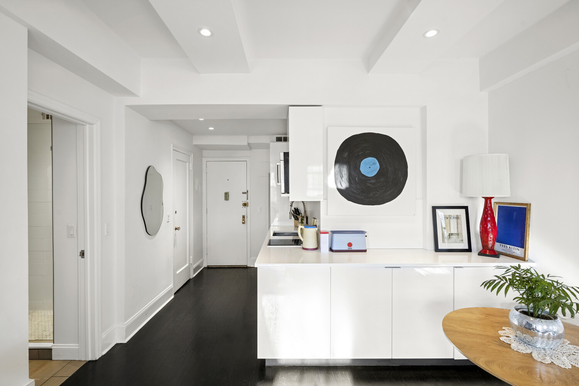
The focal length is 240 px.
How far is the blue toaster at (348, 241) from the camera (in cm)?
241.8
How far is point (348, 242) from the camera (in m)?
2.343
